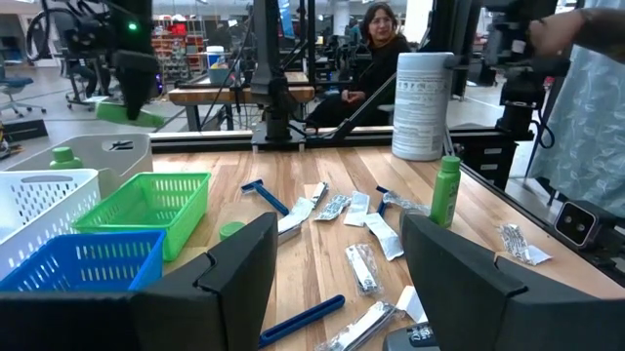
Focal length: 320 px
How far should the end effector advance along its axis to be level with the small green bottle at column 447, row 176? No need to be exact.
28 cm
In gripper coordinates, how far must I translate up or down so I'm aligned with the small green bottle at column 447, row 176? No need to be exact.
down: 8 cm
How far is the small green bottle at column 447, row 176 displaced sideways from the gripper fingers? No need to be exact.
right: 16 cm
